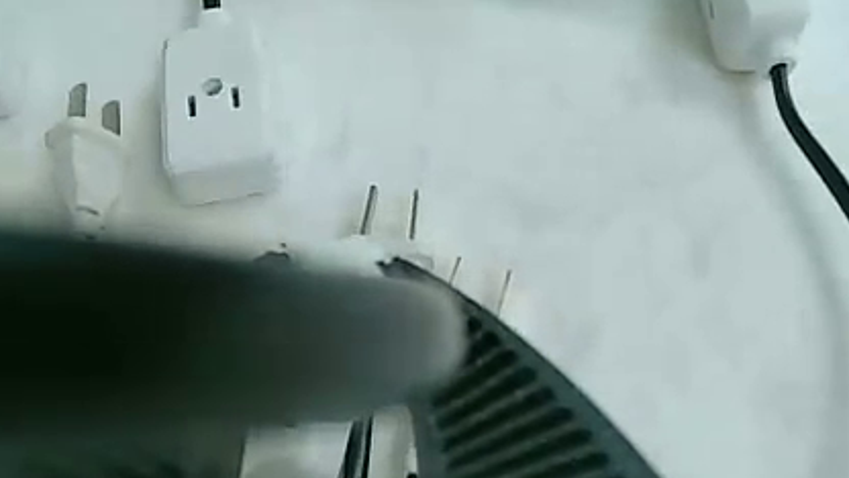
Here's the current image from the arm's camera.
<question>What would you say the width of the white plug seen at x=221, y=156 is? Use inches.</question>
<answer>The span of the white plug seen at x=221, y=156 from edge to edge is 1.1 inches.</answer>
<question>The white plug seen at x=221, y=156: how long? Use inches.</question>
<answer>Measured end to end, the white plug seen at x=221, y=156 is approximately 2.0 inches.</answer>
